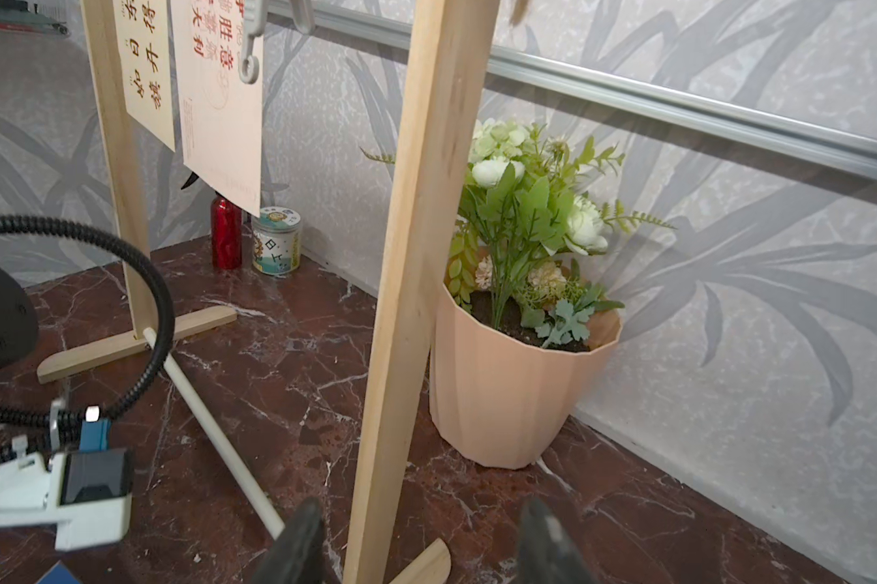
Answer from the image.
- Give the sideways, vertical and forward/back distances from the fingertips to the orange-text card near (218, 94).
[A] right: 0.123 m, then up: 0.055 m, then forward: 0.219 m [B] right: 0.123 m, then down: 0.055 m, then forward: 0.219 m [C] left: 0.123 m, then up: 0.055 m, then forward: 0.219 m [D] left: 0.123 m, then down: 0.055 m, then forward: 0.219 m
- C
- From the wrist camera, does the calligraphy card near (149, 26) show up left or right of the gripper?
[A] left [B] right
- A
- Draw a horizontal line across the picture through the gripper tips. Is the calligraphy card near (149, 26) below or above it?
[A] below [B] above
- B
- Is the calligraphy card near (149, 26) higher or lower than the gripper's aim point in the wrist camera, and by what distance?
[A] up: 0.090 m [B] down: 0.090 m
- A
